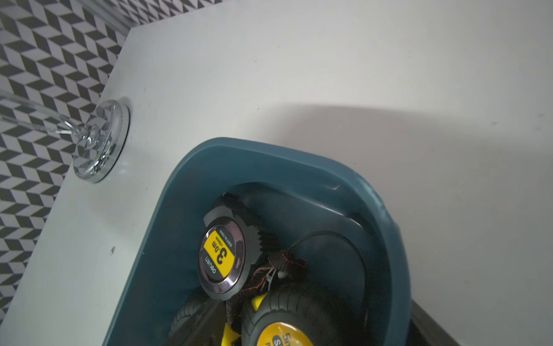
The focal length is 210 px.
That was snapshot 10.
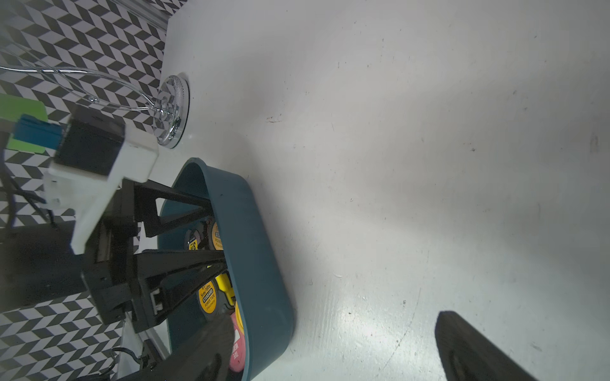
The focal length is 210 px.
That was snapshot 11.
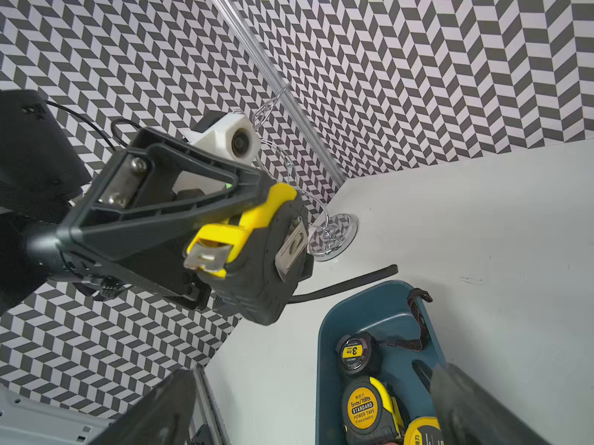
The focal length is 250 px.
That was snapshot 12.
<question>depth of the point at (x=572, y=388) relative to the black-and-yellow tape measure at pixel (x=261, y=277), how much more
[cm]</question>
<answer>From the viewpoint, the point at (x=572, y=388) is farther than the black-and-yellow tape measure at pixel (x=261, y=277) by approximately 12 centimeters.</answer>
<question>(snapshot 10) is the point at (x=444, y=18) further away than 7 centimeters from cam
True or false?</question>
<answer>true</answer>
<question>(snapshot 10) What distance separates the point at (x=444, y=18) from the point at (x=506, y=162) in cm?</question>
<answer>Going straight from the point at (x=444, y=18) to the point at (x=506, y=162) covers 11 centimeters.</answer>
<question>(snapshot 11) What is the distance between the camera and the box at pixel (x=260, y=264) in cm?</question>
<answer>The distance between the lens and the box at pixel (x=260, y=264) is 23 centimeters.</answer>
